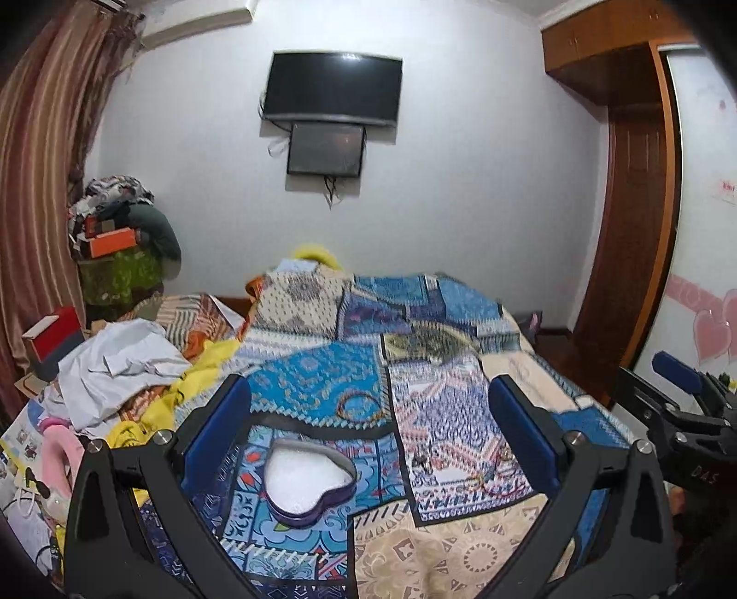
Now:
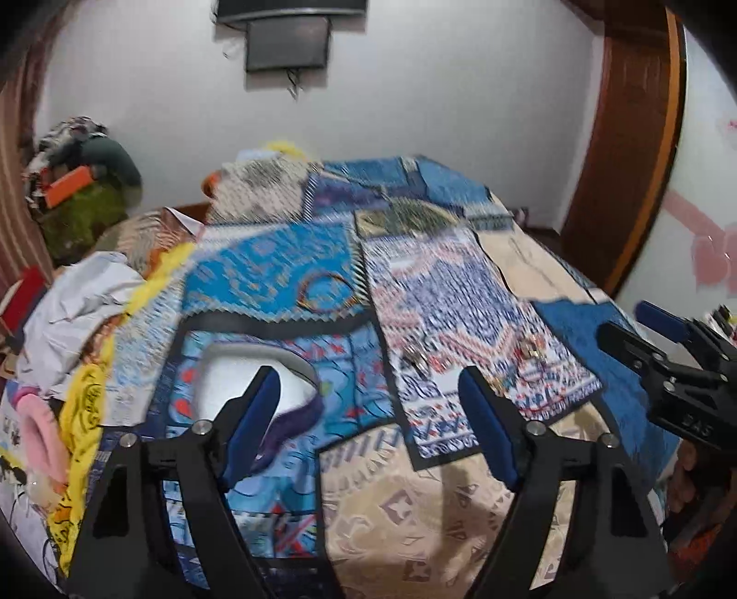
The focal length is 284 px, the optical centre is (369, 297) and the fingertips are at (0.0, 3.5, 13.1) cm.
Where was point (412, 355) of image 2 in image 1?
[421, 457]
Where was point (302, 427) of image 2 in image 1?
[340, 500]
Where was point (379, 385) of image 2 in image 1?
[396, 476]
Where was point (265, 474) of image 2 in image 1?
[311, 528]
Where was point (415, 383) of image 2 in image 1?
[421, 475]
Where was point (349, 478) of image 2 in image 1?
[373, 531]
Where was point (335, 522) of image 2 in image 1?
[362, 557]
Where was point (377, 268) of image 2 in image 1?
[400, 390]
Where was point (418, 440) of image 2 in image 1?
[420, 510]
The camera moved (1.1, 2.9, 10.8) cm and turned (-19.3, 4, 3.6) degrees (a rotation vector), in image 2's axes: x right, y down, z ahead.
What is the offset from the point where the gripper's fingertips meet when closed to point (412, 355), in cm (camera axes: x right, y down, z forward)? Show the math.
Same point in image 1: (421, 457)
Lens distortion: too large to triangulate
Estimated depth ~ 21.3 cm
Right of the camera = (x - centre x) * depth / focal length = (412 - 369) * 21.3 / 284 = 3.2 cm
Down from the camera = (y - centre y) * depth / focal length = (355 - 297) * 21.3 / 284 = 4.4 cm
From the fingertips = (right, down, depth) - fingertips = (3.2, 4.4, 21.3) - (0.0, 3.5, 13.1) = (3.2, 0.9, 8.2) cm
Between the fingers? no
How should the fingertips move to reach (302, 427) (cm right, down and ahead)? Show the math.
Same point in image 1: (340, 500)
Lens distortion: too large to triangulate
Estimated depth ~ 18.9 cm
Right of the camera ~ -4.9 cm
Down from the camera ~ 9.6 cm
From the fingertips = (right, down, depth) - fingertips = (-4.9, 9.6, 18.9) - (0.0, 3.5, 13.1) = (-4.9, 6.1, 5.8) cm
Between the fingers? no
